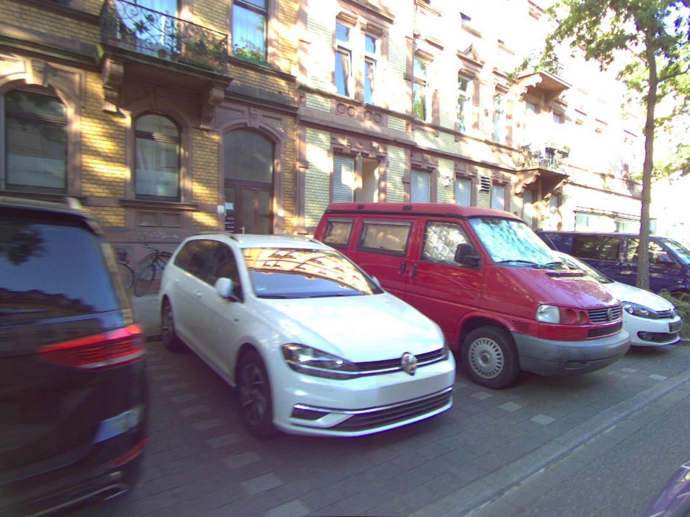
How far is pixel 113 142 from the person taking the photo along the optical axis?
882 cm

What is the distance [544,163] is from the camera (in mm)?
19229

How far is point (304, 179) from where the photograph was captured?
1141cm

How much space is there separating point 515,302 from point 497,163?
1374 cm

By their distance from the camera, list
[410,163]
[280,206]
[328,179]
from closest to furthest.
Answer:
[280,206]
[328,179]
[410,163]

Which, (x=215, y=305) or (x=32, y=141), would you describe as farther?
(x=32, y=141)

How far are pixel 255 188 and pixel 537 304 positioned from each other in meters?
8.22

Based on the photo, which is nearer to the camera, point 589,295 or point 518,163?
point 589,295

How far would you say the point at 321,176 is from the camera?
38.6 feet

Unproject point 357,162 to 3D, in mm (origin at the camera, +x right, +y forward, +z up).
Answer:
(371, 12605, 2721)

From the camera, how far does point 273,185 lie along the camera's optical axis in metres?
11.2

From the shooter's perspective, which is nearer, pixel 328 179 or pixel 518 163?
pixel 328 179

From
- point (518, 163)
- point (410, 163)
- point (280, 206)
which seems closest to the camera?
point (280, 206)

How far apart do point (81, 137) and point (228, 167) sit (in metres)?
3.12

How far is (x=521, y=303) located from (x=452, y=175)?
11775 mm

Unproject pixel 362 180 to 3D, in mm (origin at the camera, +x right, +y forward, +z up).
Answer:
(565, 14014, 2467)

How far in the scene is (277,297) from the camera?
3.57 metres

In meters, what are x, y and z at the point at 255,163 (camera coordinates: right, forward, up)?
(-2.29, 10.93, 2.33)

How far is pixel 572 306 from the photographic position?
415 cm

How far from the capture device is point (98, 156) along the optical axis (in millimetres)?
8653

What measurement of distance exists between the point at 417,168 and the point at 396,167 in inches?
55.4

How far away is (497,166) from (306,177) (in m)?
9.09

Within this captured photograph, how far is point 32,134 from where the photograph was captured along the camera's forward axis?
40.8 feet
